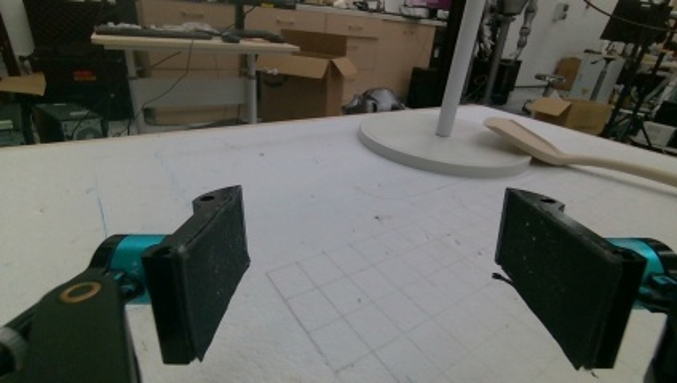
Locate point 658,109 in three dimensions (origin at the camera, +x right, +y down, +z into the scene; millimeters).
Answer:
(2692, -693, 2896)

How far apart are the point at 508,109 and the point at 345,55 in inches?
81.75

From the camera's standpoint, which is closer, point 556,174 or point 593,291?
point 593,291

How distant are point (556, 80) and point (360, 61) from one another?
1.954 m

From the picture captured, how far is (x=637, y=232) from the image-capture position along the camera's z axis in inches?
11.03

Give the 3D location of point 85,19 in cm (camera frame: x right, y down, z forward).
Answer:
(-150.8, -102.4, 204.7)

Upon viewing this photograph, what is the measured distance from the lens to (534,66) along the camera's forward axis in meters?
3.804

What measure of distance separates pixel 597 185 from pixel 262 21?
246.9 centimetres

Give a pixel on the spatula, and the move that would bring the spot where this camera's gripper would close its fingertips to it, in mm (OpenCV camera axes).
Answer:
(561, 152), offset (258, -55, 300)

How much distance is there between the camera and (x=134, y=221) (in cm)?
23.3

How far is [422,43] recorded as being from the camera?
131.18 inches

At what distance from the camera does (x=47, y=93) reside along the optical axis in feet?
6.707

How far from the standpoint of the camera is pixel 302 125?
465mm

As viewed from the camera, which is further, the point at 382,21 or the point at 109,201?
the point at 382,21

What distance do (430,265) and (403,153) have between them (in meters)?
0.172

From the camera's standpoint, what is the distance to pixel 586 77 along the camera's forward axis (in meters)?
3.179

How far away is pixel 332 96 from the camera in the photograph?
7.953 ft

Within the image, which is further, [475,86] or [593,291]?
[475,86]
